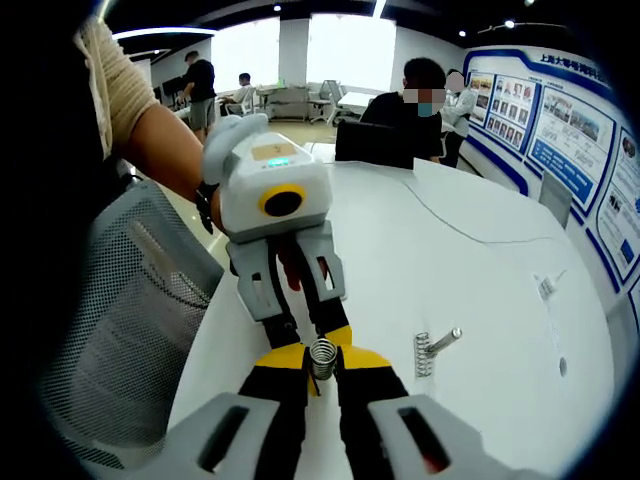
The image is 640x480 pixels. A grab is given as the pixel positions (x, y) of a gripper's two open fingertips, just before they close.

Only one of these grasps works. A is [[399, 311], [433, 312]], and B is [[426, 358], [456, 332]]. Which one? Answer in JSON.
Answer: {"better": "B", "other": "misses"}

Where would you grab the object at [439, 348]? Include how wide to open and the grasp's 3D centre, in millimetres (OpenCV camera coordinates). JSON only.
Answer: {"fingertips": [[422, 350], [460, 340]], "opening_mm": 51, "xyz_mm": [124, 102, 177]}

